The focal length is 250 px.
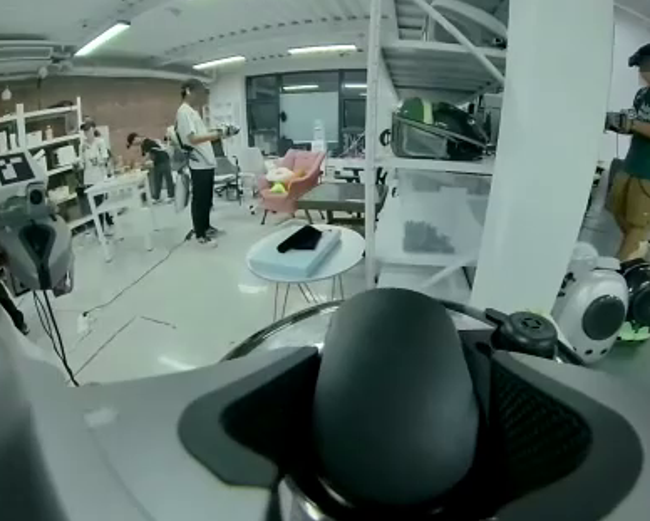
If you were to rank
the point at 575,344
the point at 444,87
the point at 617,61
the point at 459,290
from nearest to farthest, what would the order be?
1. the point at 575,344
2. the point at 459,290
3. the point at 444,87
4. the point at 617,61

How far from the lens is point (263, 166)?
12.597ft

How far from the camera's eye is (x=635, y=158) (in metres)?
0.63

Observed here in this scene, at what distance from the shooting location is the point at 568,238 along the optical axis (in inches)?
20.89

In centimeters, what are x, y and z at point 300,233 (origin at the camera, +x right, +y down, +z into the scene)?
(-10.1, -10.8, 106.1)

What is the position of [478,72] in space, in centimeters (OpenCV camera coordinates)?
(65.2, -87.5, 83.0)

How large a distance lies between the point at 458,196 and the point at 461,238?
0.644ft

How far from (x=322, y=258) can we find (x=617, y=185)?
173.9 centimetres

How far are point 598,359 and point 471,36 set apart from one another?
1430mm

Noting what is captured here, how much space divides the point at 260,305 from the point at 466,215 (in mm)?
1519

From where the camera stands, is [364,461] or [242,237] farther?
[242,237]

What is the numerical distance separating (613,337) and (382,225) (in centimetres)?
110.4

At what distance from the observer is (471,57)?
2.121ft

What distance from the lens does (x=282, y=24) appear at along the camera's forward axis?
3.41 m

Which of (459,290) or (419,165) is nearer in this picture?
(419,165)

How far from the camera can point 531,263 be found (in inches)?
24.25

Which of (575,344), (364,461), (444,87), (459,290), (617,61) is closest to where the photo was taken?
(364,461)

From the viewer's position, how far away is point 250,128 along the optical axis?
575.8 cm

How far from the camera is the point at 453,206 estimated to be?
936mm

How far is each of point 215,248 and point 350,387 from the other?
2995 mm

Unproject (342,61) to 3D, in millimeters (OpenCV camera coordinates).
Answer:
(117, -4068, 4385)

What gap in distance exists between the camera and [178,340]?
165.0 cm

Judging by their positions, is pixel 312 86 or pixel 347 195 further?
pixel 312 86
